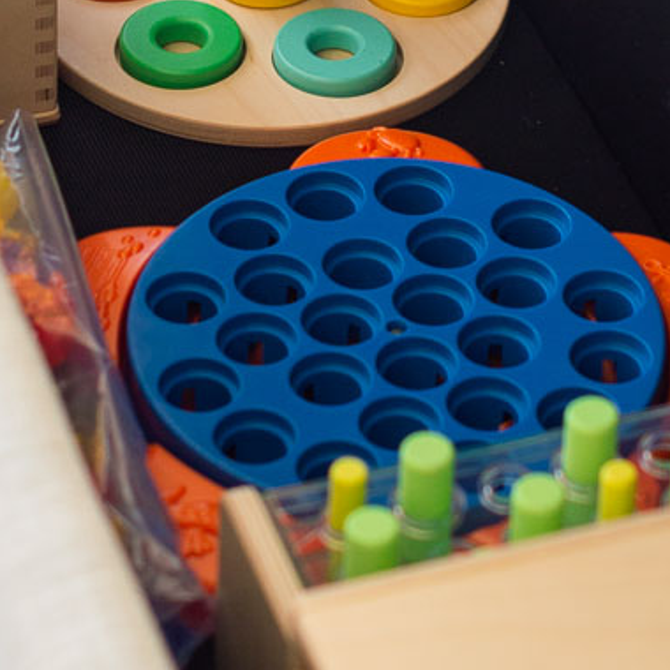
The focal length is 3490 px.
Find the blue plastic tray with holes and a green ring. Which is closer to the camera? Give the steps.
Blue plastic tray with holes: at (383, 318), depth ≈ 140.8 cm
Green ring: at (184, 25), depth ≈ 158.3 cm
Compare the depths: 140.8 < 158.3
Closer to the camera: blue plastic tray with holes
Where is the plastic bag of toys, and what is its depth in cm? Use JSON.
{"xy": [85, 367], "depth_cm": 133.0}
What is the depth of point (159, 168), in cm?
154.5
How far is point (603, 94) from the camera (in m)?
1.568
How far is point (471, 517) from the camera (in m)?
1.257
